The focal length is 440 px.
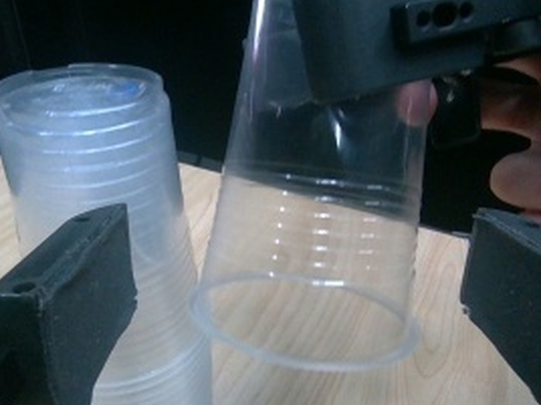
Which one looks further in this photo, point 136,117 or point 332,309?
point 136,117

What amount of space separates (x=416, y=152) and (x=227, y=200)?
0.04 metres

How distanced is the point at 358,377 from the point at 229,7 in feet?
3.82

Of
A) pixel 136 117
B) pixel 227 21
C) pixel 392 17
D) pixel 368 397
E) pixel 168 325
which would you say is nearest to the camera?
pixel 392 17

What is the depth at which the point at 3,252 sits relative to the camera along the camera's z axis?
13.54 inches

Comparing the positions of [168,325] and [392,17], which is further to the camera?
[168,325]

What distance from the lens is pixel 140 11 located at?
1.31 metres

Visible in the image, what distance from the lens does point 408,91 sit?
3.50 inches

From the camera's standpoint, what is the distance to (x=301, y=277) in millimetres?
89

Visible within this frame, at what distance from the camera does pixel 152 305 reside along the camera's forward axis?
0.482 feet

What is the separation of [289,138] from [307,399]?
203 millimetres

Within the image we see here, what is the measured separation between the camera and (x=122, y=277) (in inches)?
4.28

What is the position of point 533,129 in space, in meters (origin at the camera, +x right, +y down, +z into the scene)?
(0.102, -0.028, 0.173)

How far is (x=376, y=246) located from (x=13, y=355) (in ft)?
0.23

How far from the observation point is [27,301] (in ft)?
0.24

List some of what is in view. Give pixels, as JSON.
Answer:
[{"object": "single clear plastic cup", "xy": [315, 248]}]

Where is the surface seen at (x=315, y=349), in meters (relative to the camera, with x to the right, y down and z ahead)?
(0.009, 0.030, 0.087)

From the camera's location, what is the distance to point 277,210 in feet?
0.30
